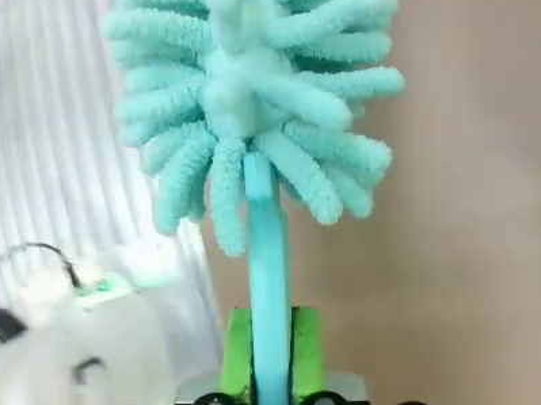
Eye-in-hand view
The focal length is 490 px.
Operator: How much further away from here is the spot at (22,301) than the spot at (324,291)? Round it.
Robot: 24 centimetres
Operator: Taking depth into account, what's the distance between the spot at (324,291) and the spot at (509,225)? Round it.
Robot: 14 centimetres
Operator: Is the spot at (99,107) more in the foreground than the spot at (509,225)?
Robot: nope
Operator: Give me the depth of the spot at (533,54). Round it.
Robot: 30 centimetres
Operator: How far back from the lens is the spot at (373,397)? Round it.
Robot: 34 centimetres
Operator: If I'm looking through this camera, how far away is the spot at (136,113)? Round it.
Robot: 11 centimetres
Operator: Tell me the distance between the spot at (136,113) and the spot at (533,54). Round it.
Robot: 30 centimetres
